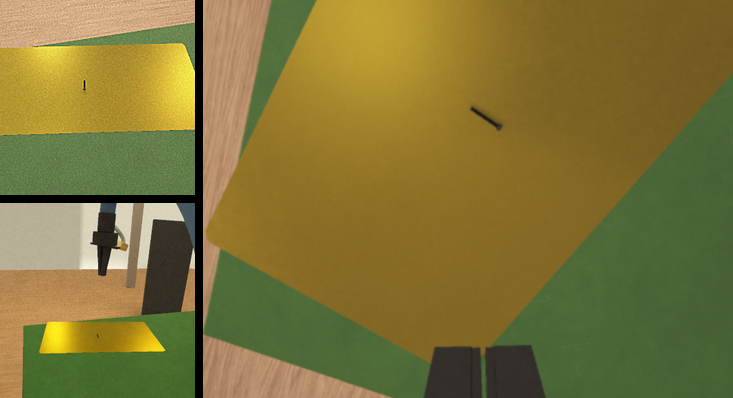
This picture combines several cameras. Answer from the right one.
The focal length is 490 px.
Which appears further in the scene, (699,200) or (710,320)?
(710,320)

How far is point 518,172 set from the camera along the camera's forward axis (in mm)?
337

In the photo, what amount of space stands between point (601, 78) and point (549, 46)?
1.56 inches

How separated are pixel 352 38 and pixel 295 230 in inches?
5.89

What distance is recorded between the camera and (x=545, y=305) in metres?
0.38

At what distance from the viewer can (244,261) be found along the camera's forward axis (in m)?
0.38

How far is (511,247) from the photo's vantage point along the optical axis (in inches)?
14.23

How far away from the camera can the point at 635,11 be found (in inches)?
11.49

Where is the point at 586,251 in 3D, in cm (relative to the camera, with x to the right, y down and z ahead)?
(8.8, 3.9, 36.0)

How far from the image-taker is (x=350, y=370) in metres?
0.42

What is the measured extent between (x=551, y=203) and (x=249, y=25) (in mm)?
784

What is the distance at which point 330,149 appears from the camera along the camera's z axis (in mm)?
338

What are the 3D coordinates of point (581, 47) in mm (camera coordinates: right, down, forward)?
(70, -94, 302)

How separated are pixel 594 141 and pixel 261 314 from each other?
0.30 metres

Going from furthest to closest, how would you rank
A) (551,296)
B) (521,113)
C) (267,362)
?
(267,362), (551,296), (521,113)

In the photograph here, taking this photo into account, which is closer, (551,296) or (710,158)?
(710,158)

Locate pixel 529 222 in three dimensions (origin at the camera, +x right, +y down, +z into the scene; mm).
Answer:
(45, 17, 352)

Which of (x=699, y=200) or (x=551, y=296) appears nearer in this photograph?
(x=699, y=200)

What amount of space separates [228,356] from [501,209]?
3.732 ft

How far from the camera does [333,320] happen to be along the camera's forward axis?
399 millimetres

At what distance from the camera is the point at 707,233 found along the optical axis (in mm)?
348

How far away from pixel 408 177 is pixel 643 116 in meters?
0.16

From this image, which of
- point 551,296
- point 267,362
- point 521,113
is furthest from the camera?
point 267,362
